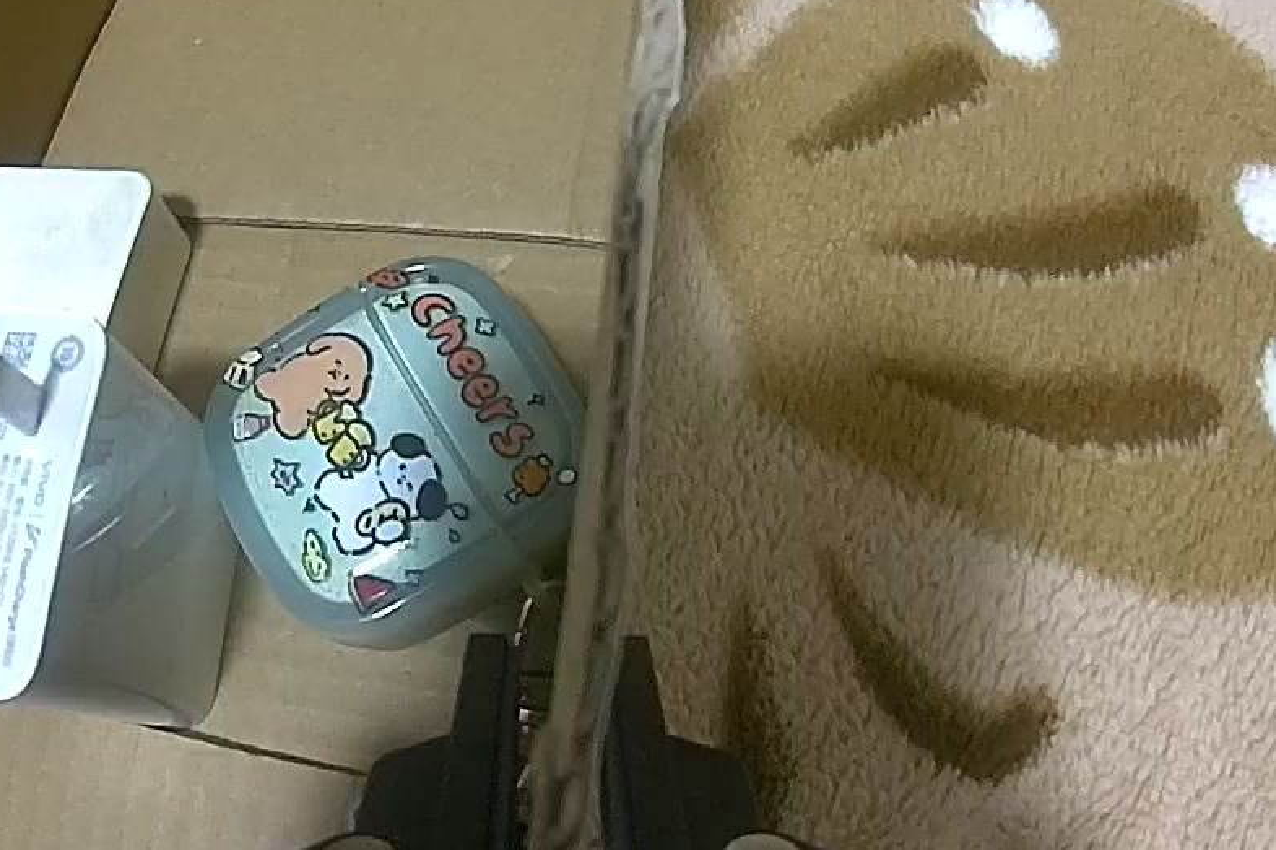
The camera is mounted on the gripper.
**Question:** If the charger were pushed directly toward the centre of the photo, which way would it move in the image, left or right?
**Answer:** right

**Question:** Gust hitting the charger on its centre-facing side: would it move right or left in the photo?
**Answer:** left

